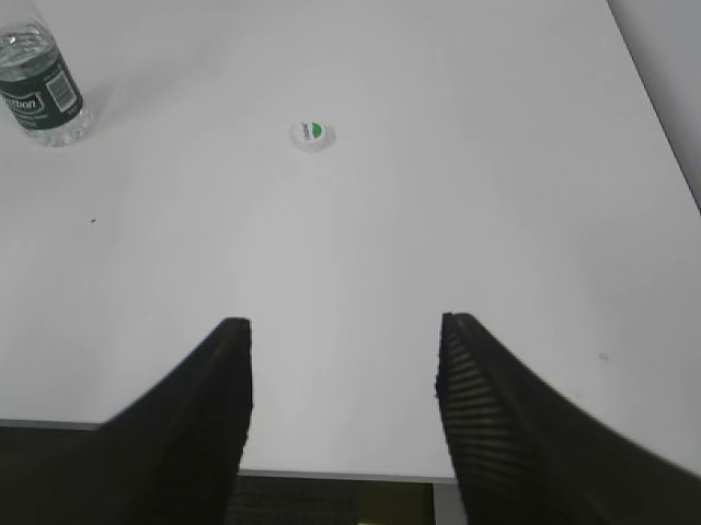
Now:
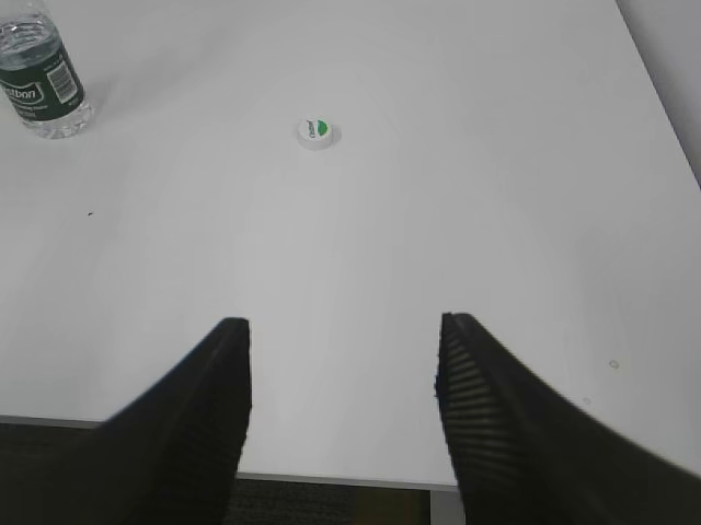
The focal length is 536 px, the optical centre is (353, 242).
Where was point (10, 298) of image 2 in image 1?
[17, 305]
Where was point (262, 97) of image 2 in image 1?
[258, 100]
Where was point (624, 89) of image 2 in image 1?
[614, 85]
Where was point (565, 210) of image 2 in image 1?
[557, 207]
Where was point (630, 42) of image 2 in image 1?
[620, 37]
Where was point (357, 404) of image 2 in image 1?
[358, 402]
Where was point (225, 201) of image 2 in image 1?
[224, 205]
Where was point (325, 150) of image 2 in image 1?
[321, 152]
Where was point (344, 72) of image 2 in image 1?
[338, 73]
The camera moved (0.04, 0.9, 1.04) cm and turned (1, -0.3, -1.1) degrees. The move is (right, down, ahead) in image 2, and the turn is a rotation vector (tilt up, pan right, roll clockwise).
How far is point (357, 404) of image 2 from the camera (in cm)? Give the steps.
Match in image 1: (358, 402)
Lens distortion: small
Corrected for the turn = (358, 402) rotated by (-1, 0.3, 1.1) degrees = (358, 412)
Shift in y = 412 - 404 = 8 px, too small to triangulate
Estimated depth ≈ 35.6 cm
